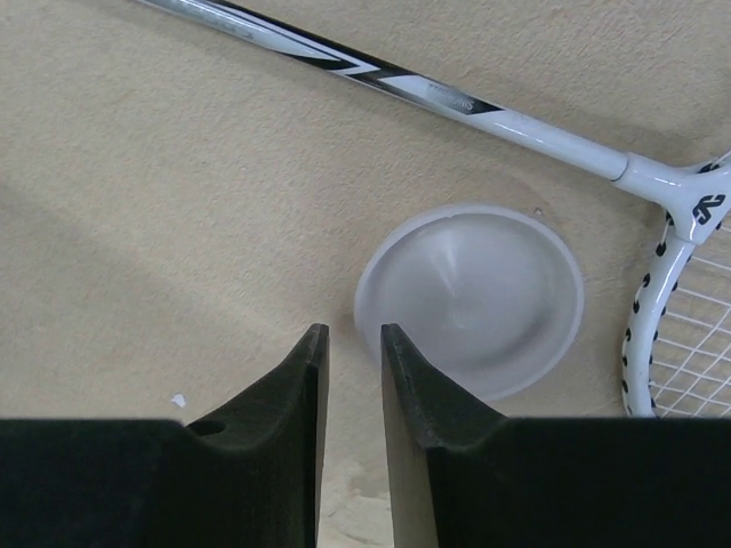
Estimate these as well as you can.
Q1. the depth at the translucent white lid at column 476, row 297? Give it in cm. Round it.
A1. Roughly 15 centimeters from the viewpoint.

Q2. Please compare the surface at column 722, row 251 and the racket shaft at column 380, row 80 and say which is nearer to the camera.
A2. It's the racket shaft at column 380, row 80.

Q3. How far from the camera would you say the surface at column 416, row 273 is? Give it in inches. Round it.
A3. It's roughly 6 inches from the lens.

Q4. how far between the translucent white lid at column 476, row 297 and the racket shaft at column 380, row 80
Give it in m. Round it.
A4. Close to 0.07 meters.

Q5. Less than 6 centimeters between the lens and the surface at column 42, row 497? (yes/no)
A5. yes

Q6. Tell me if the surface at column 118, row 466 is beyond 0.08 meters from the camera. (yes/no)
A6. no

